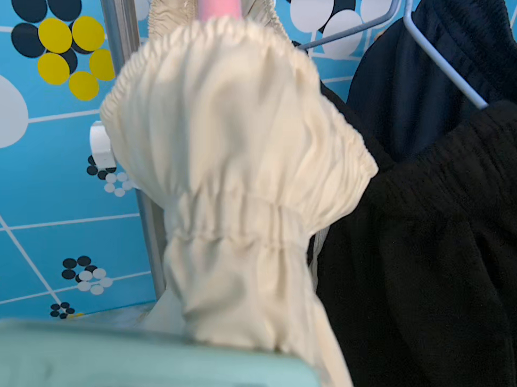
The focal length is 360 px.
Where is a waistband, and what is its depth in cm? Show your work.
Location: (493, 159)
Opposite edges: (442, 137), (481, 210)
Apparent size = √((481 − 442)² + (210 − 137)²) = 83 px
True size ≈ 4.3 cm
Distance from the camera = focal length × true size / apparent size = 360 × 4.3 / 83 = 18.7 cm
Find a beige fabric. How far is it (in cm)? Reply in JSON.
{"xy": [298, 174], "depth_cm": 7.7}
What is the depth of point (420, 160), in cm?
19.8
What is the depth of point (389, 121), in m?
0.372
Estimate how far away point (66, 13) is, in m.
0.373
